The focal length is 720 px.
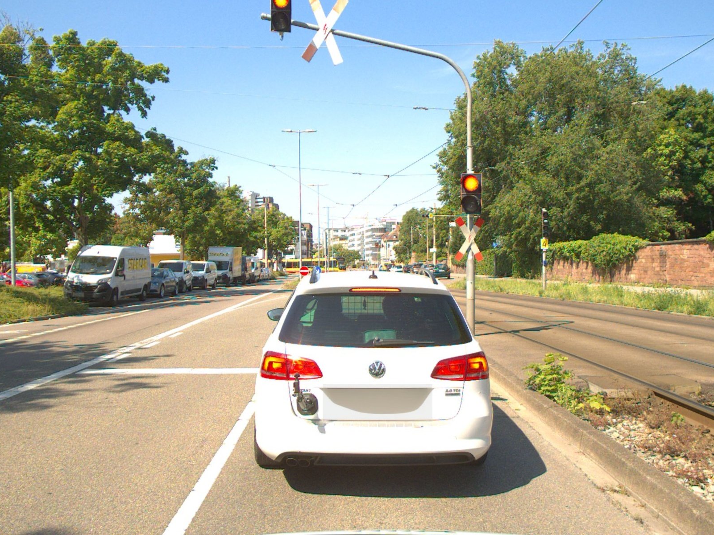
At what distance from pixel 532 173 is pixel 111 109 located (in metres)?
33.7

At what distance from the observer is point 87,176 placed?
3084cm

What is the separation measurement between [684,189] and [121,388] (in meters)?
78.0

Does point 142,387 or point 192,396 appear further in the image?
point 142,387

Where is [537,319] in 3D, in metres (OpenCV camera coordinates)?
(4.38, 1.20, 17.44)

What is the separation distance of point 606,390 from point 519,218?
4562 cm

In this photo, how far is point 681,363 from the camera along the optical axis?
9.64 meters

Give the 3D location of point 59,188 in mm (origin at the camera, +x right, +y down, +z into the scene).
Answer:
(-13546, -3439, 32901)

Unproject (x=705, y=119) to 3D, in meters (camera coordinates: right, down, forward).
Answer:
(38.20, -15.46, 78.57)

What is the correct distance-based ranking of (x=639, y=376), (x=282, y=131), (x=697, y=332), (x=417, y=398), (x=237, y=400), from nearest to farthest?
(x=417, y=398)
(x=237, y=400)
(x=639, y=376)
(x=697, y=332)
(x=282, y=131)

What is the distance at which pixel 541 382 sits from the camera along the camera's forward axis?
26.5 ft

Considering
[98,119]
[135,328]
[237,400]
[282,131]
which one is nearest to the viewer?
[237,400]

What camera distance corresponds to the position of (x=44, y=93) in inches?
1002

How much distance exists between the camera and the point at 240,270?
6326 cm

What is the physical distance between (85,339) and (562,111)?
44948 mm

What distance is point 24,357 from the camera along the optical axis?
12.2 metres

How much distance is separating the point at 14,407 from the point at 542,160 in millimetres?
50569

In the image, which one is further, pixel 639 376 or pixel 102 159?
pixel 102 159

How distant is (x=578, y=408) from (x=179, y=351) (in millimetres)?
7646

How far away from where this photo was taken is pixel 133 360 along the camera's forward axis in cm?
1159

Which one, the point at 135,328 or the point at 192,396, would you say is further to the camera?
the point at 135,328

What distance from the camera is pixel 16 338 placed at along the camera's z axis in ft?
53.0

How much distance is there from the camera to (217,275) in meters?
54.0
